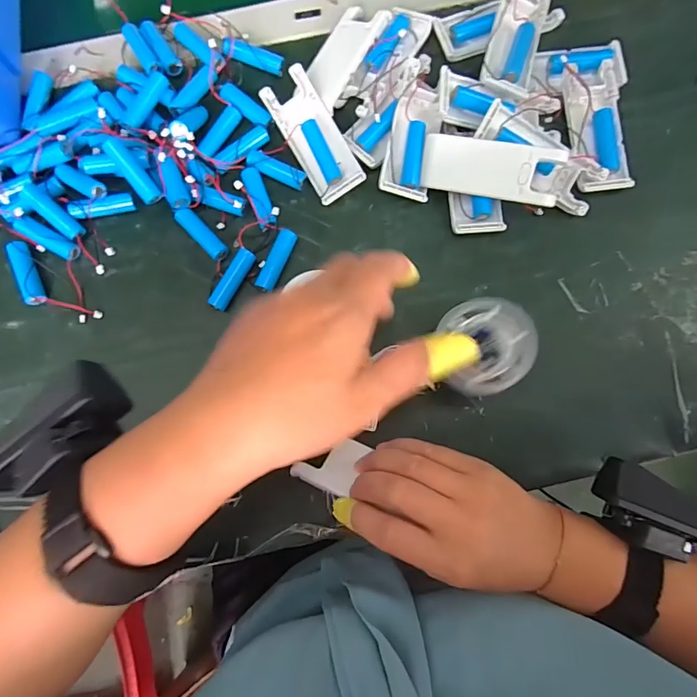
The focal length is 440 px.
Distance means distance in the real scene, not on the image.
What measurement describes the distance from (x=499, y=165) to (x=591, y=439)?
0.21 m

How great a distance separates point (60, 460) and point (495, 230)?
1.047ft

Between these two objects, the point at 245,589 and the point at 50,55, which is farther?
the point at 245,589

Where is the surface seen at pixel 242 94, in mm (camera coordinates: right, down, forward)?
(-89, -213, 369)

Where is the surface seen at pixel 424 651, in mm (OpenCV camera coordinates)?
(42, 169, 245)

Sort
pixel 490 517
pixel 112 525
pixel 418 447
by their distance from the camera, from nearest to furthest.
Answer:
pixel 112 525, pixel 490 517, pixel 418 447

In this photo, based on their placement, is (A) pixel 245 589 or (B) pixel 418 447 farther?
(A) pixel 245 589

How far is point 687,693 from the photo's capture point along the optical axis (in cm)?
20.9

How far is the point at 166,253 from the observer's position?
0.35 m

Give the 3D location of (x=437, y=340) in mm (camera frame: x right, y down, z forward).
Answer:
(43, -4, 211)

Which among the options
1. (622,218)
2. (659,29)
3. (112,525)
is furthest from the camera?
(659,29)

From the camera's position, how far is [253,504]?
31.7 centimetres

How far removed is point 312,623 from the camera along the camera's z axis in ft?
0.89

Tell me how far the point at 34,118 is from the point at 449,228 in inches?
13.57

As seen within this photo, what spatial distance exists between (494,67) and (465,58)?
0.123 feet

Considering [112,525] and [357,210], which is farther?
[357,210]

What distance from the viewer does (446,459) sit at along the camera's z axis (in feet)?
0.86

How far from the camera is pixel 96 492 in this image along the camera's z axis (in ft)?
0.60

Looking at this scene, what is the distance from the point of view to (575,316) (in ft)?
1.11

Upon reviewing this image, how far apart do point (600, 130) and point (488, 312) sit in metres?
0.20

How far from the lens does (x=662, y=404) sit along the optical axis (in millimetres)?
326

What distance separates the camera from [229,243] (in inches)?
13.80

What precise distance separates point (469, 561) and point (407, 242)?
23.1 cm
